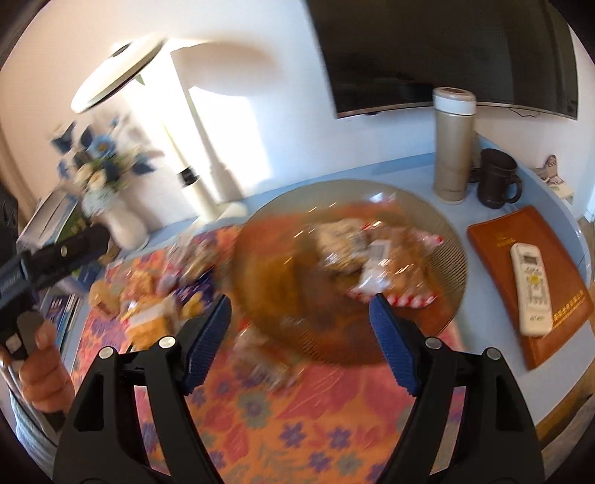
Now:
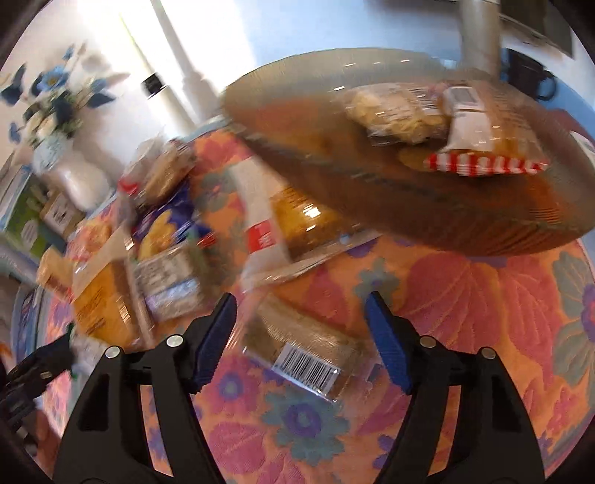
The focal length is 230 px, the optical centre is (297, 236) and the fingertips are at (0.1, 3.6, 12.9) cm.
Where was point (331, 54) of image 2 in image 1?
[312, 187]
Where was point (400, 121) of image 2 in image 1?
[340, 259]
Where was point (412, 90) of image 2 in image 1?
[351, 237]
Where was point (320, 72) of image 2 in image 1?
[302, 205]
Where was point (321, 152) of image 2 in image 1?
[290, 269]
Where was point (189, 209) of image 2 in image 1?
[212, 291]
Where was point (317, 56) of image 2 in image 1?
[302, 190]
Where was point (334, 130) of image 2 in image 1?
[302, 253]
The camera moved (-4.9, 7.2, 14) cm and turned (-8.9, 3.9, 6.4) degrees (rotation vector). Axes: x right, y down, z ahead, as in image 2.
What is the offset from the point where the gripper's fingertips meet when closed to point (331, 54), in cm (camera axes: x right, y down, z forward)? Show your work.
Same point in image 1: (312, 187)
Lens distortion: too large to triangulate
Depth ≈ 18.8 cm
Right of the camera ≈ 3.6 cm
Down from the camera ≈ -19.7 cm
From the fingertips = (right, down, depth) - fingertips = (3.6, -19.7, 18.8) - (0.1, 3.6, 12.9) = (3.5, -23.3, 5.9) cm
Between the fingers? no
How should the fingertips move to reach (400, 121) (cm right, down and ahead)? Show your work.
Same point in image 1: (340, 259)
Lens distortion: too large to triangulate
Depth ≈ 15.6 cm
Right of the camera ≈ 8.3 cm
Down from the camera ≈ -9.4 cm
From the fingertips = (right, down, depth) - fingertips = (8.3, -9.4, 15.6) - (0.1, 3.6, 12.9) = (8.2, -13.0, 2.7) cm
Between the fingers? no
